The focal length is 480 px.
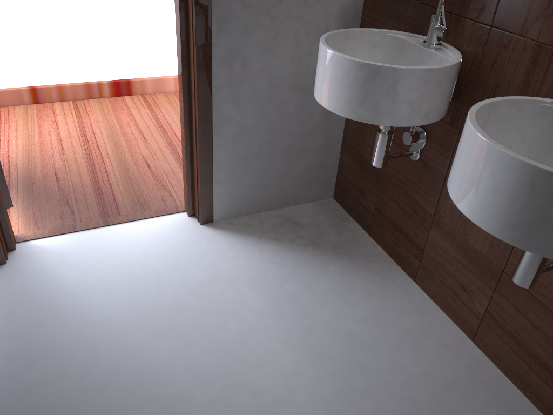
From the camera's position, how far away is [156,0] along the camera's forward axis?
2999 millimetres

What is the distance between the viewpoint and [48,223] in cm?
201

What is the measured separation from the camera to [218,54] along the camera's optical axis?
170cm

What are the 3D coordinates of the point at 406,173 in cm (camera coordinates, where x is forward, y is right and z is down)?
(178, 48, -13)

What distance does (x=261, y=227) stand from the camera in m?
2.09

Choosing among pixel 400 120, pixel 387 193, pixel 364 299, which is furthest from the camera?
pixel 387 193

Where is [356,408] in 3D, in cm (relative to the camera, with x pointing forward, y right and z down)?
(139, 23, 58)

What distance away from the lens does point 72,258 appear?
184cm

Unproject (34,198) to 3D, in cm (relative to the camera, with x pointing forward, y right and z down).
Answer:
(215, -109, -4)

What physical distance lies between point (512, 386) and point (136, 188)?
5.67ft

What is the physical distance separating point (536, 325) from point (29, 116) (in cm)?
280

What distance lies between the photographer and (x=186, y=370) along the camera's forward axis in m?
1.46

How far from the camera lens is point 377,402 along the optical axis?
4.62 feet

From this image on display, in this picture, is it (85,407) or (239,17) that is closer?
(85,407)

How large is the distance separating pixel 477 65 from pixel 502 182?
654 millimetres

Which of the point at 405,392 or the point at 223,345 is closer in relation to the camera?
the point at 405,392

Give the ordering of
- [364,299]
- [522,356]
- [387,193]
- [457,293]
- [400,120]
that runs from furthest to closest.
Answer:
1. [387,193]
2. [364,299]
3. [457,293]
4. [522,356]
5. [400,120]

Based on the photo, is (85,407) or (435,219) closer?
(85,407)

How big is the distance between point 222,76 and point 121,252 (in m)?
0.79

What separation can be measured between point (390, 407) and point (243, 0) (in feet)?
4.55

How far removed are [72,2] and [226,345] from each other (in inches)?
91.6

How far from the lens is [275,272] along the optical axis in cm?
185

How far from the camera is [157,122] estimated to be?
290 centimetres
